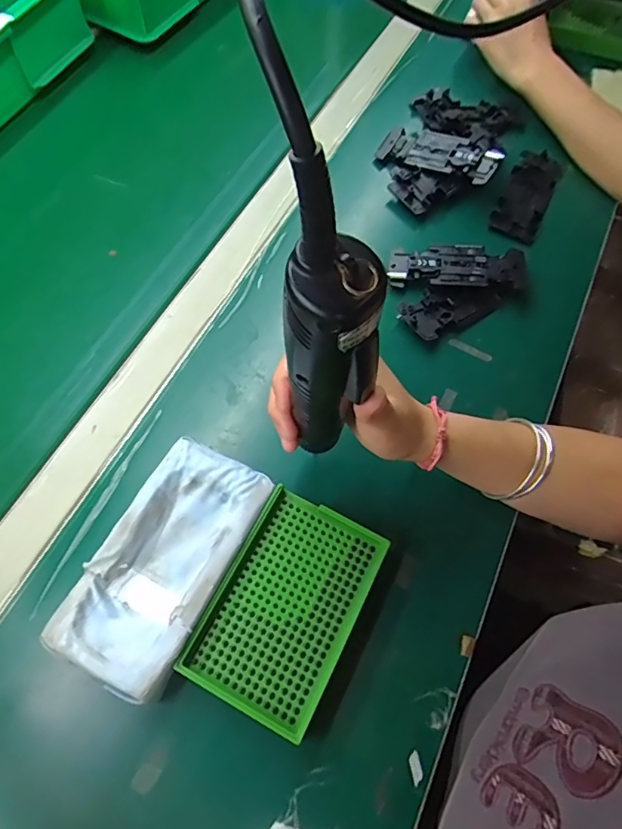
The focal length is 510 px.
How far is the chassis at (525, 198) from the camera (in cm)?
54.0
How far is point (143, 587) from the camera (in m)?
0.338
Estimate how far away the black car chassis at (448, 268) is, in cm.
48.1
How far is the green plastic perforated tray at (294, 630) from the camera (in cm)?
34.9
